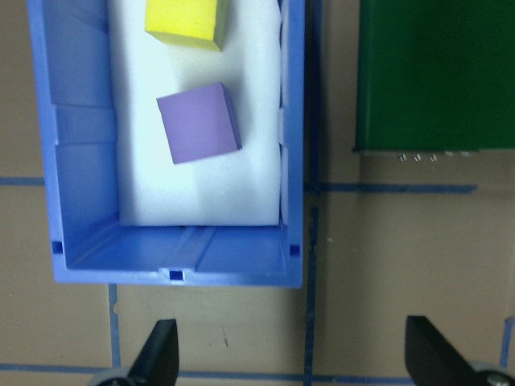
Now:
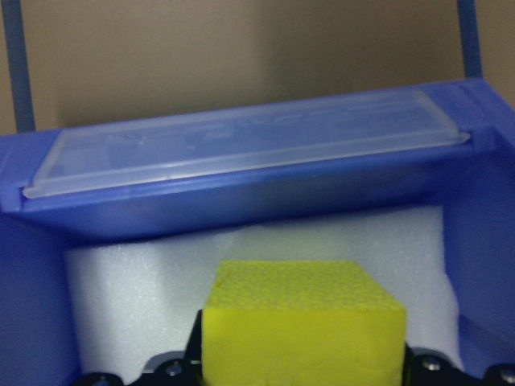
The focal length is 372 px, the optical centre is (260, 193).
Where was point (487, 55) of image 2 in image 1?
out of view
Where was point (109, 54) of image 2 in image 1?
out of view
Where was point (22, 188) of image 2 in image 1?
out of view
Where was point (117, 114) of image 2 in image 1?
out of view
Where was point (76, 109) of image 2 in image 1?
out of view
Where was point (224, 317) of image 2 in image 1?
out of view
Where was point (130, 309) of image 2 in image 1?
[134, 0]
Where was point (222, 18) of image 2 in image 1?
out of view
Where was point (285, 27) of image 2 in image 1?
out of view
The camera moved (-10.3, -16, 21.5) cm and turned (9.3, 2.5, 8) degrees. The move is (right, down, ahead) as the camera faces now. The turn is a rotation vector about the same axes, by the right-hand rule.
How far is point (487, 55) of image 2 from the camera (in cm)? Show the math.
In image 1: out of view, so can't triangulate
Depth by eye ≈ 20.2 cm
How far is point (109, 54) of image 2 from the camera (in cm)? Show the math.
In image 1: out of view, so can't triangulate
Depth by eye ≈ 19.7 cm
